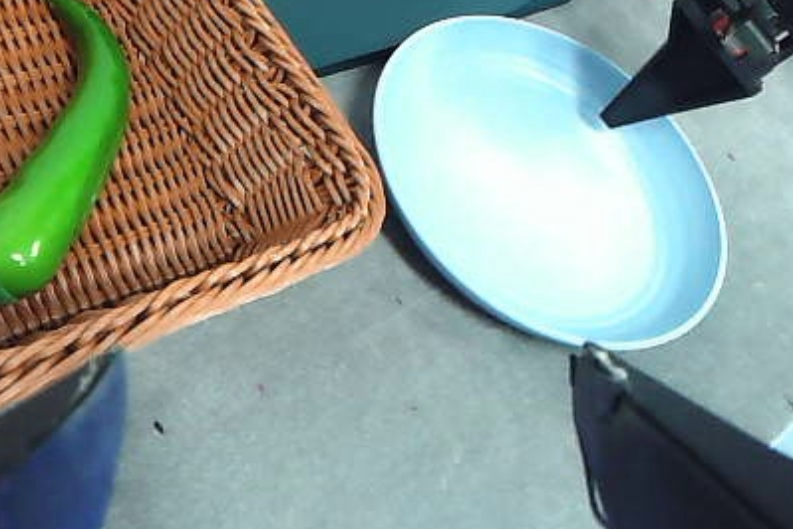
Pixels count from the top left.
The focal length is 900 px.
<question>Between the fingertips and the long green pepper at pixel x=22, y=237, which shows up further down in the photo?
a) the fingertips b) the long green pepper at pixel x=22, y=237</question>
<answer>a</answer>
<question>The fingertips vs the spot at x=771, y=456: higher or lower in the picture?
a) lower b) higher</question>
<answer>b</answer>
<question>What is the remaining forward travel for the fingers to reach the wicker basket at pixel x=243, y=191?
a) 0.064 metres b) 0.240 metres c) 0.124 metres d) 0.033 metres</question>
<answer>b</answer>
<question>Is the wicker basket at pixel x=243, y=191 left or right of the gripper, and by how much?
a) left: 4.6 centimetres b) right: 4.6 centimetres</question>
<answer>a</answer>
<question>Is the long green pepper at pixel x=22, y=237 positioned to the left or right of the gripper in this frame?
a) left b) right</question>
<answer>a</answer>
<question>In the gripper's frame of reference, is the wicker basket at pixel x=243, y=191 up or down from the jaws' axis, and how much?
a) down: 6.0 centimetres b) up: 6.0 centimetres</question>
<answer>a</answer>
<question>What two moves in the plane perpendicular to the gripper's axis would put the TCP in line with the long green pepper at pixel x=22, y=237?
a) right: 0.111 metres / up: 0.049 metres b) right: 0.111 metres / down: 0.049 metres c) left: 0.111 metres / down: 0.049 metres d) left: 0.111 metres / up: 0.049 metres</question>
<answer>c</answer>
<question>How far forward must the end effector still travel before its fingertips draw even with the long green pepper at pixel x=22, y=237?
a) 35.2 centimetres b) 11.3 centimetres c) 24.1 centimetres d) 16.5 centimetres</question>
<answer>d</answer>
